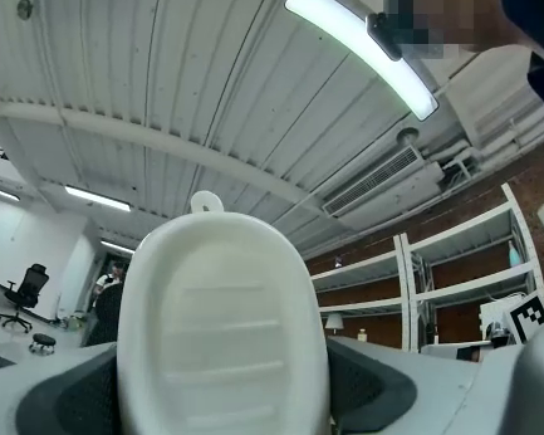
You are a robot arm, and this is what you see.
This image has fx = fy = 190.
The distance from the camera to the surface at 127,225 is 142.4 inches.
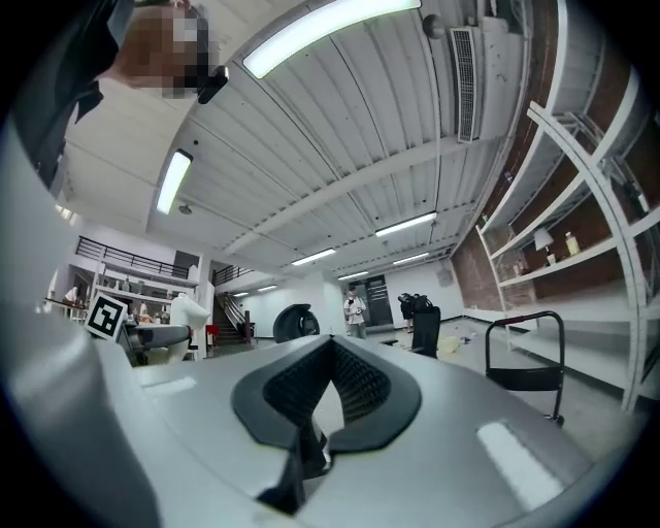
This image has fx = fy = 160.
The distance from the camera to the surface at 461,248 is 162.9 inches.
